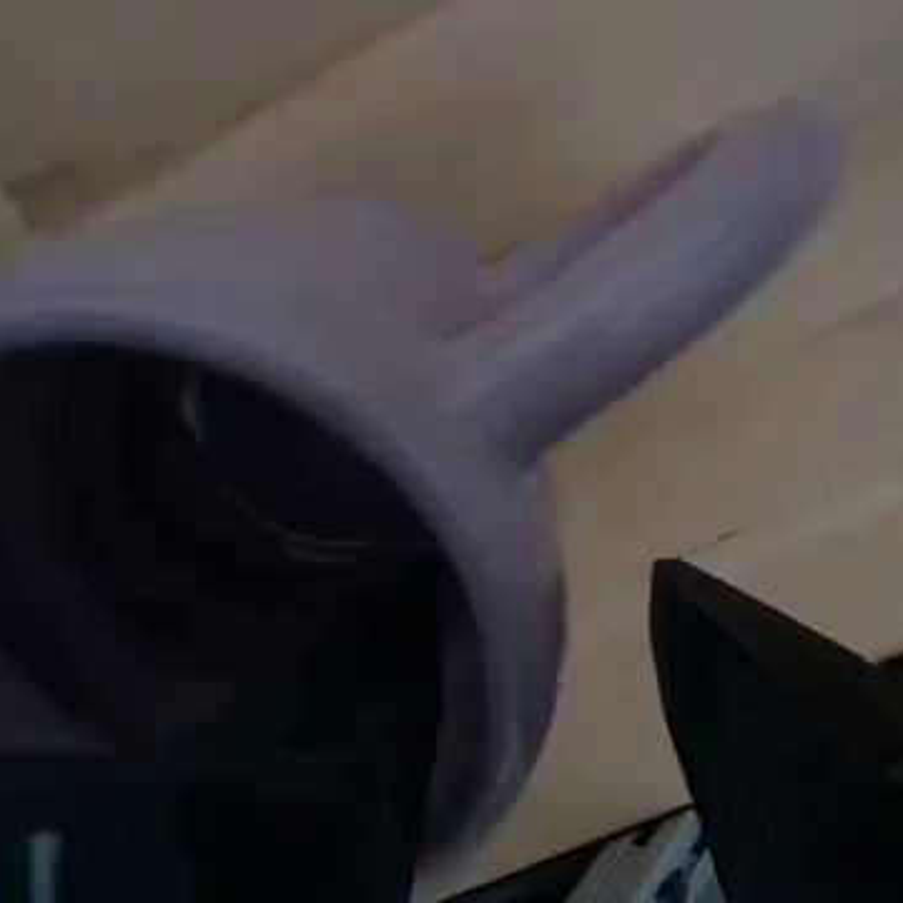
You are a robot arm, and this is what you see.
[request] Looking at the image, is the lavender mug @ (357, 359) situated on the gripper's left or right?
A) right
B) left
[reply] B
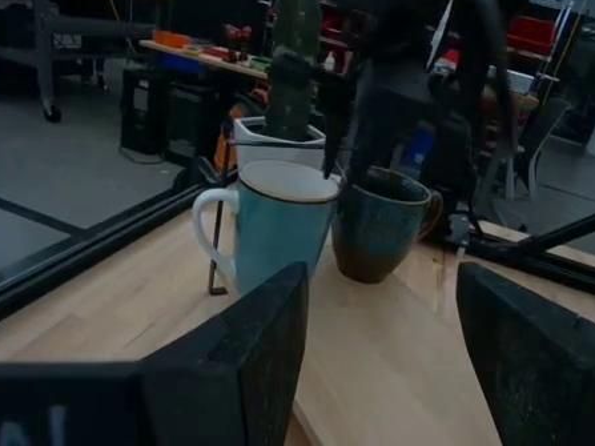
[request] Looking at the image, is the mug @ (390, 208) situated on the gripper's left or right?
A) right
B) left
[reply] A
